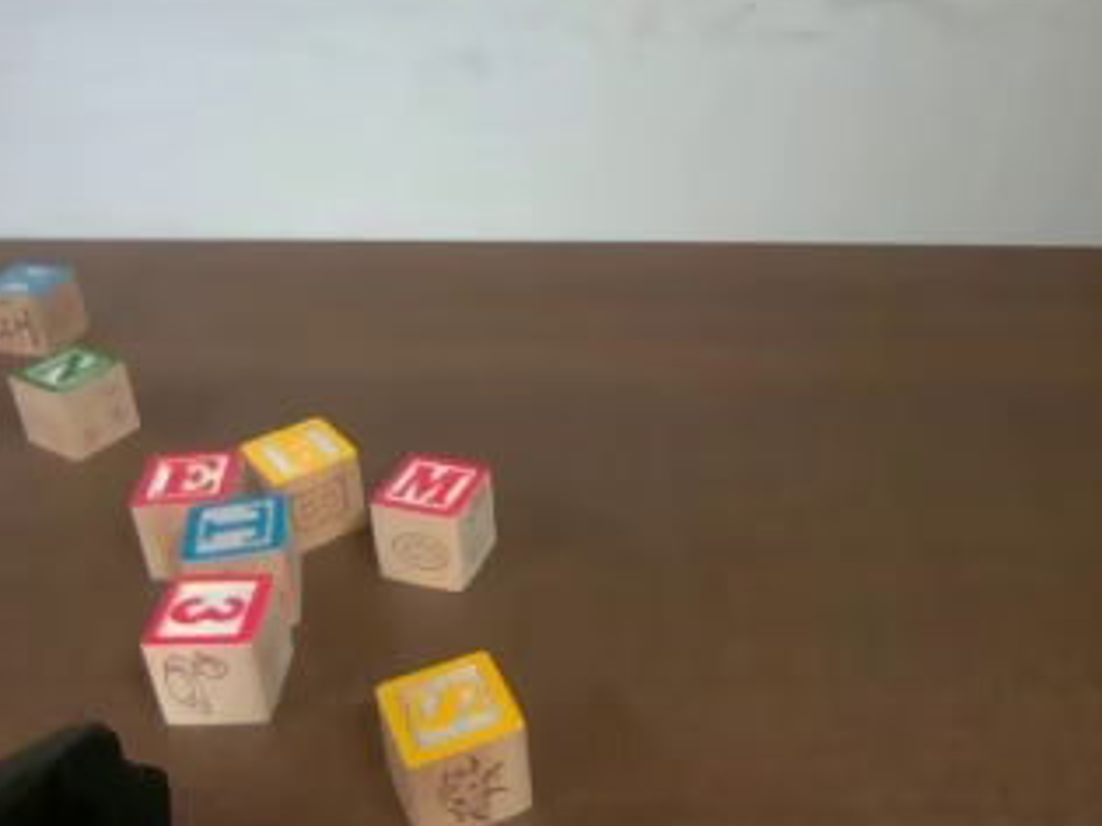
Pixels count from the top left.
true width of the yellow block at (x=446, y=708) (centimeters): 3
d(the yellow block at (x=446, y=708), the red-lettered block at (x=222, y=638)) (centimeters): 7
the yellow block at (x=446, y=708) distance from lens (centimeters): 29
